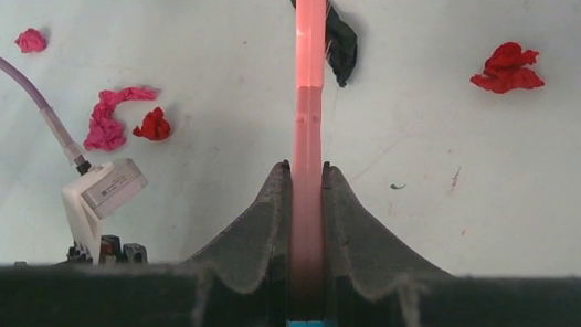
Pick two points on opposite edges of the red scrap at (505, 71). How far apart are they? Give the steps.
Real size ≈ 3.9 cm
Opposite edges: (502, 44), (508, 91)
Apparent size = √((508 − 502)² + (91 − 44)²) = 47 px
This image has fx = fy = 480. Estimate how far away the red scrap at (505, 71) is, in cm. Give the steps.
Distance from the camera = focal length × real size ÷ apparent size = 480 × 3.9 ÷ 47 = 39.8 cm
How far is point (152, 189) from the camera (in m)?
0.49
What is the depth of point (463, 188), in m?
0.37
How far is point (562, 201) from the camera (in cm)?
33.7
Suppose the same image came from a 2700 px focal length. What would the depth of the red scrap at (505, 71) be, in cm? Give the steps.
Distance from the camera = focal length × real size ÷ apparent size = 2700 × 3.9 ÷ 47 = 224.0 cm
